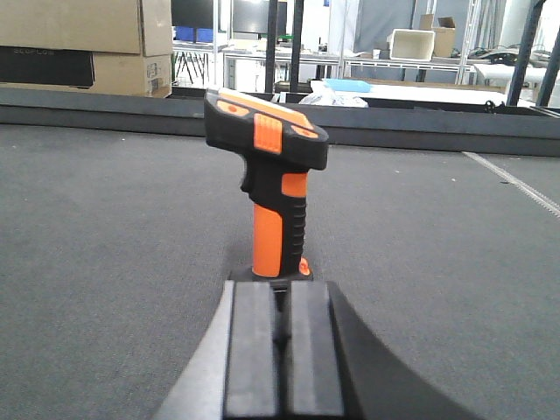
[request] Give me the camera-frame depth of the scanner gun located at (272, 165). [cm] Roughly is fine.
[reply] 35 centimeters.
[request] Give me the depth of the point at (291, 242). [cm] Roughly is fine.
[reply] 38 centimeters.
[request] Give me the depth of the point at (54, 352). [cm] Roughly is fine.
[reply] 33 centimeters.
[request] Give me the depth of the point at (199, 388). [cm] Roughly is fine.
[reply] 8 centimeters.
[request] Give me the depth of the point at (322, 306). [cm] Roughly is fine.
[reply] 11 centimeters.
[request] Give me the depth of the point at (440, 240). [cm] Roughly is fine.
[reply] 54 centimeters.
